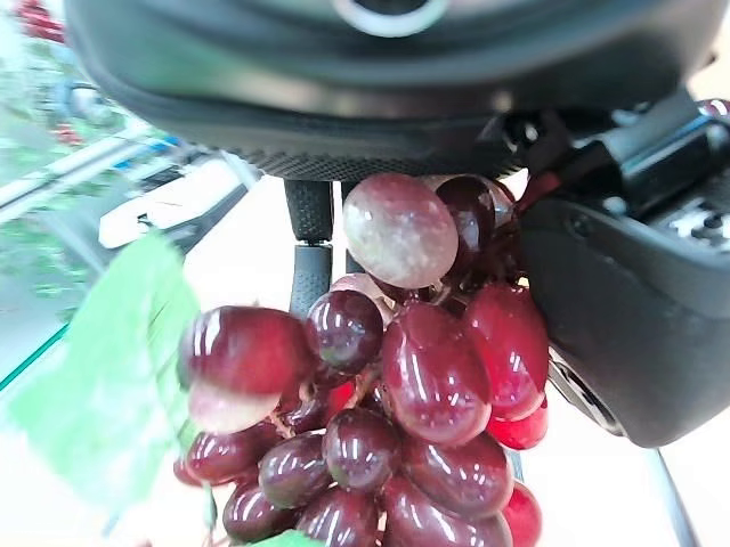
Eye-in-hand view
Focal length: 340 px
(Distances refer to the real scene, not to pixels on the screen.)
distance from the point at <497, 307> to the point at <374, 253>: 1 in
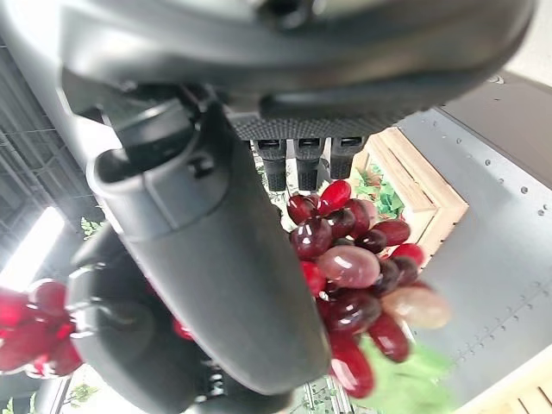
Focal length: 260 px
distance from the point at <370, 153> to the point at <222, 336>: 30 in
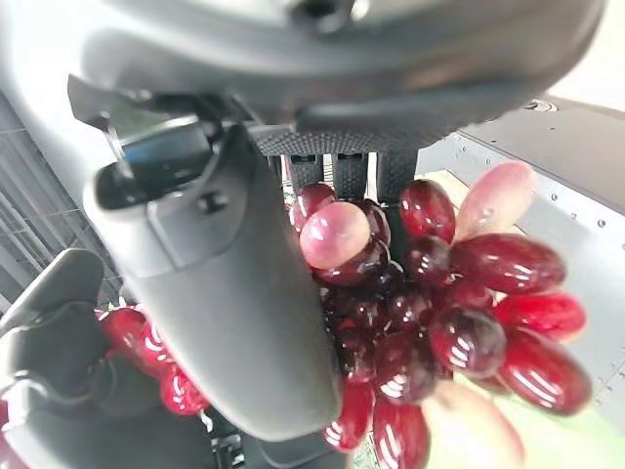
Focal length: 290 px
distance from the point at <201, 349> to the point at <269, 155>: 2 in
